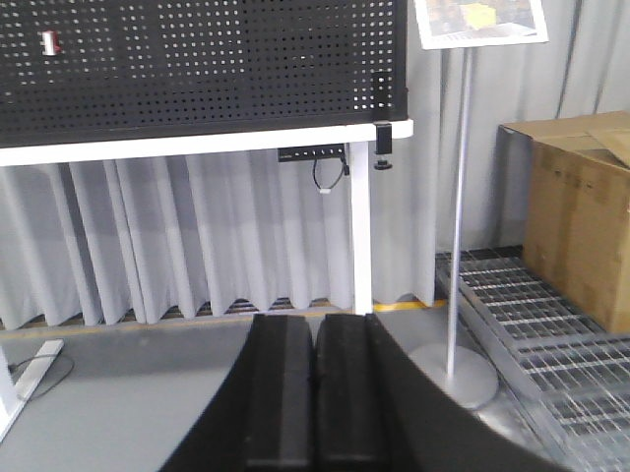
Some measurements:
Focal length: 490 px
Operator: Give me the depth of the cardboard box located at 577,212. In cm, please. A rough figure will do. Answer in a sentence.
Robot: It's roughly 138 centimetres from the lens.
Operator: Estimate depth: the spot at pixel 86,417. In cm, please. A rough figure will do. Answer in a sentence.
Robot: Its depth is about 141 centimetres.
Operator: Okay, how far behind the spot at pixel 314,100 does the spot at pixel 491,134 sit? In cm, please. A rough figure will do. Answer in a sentence.
Robot: The gap is 88 centimetres.
